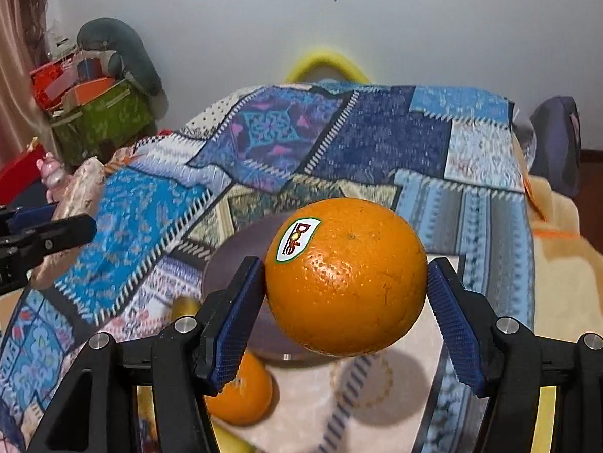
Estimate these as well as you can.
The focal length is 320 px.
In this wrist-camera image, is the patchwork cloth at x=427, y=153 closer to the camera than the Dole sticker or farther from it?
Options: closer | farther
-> farther
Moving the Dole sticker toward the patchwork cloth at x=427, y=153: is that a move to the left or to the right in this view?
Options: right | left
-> right
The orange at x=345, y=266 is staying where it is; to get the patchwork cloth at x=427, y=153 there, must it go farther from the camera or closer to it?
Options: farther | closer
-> closer
